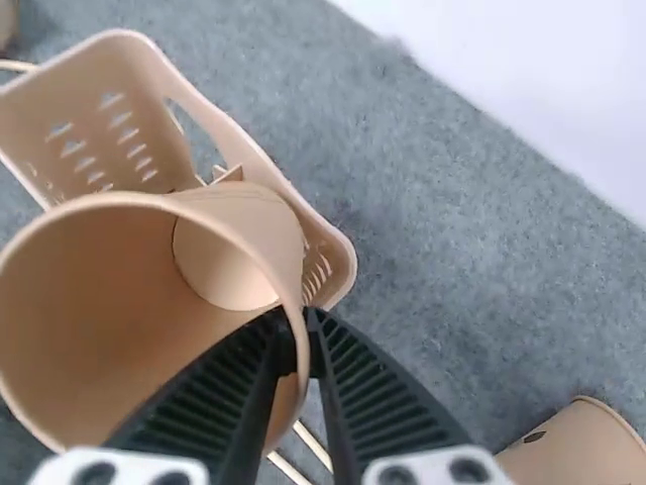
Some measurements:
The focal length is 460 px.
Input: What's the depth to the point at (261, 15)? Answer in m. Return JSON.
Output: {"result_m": 0.415}
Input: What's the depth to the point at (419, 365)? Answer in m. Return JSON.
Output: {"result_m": 0.333}
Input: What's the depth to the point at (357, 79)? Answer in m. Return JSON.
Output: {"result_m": 0.405}
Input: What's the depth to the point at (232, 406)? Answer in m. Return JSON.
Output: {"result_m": 0.092}
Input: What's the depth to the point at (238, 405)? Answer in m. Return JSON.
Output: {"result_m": 0.093}
